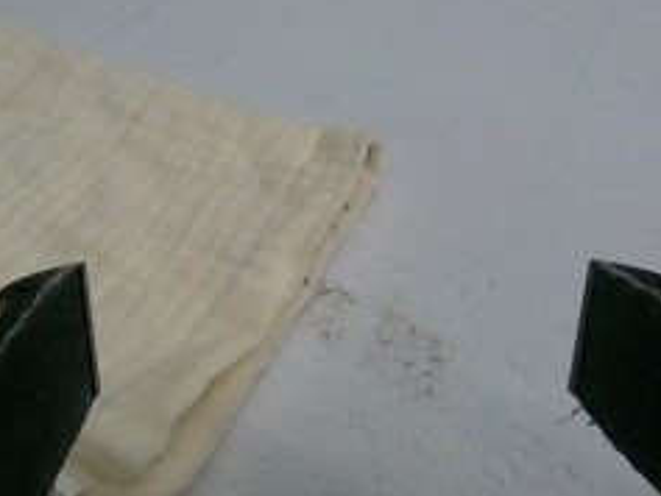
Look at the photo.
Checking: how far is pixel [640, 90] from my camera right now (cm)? Depth: 26.3 centimetres.
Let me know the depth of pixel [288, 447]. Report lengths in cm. It's about 14.8 centimetres away.
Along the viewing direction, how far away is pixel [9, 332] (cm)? Estimated at 7.2 centimetres.
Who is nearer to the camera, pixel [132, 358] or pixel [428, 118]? Pixel [132, 358] is closer to the camera.
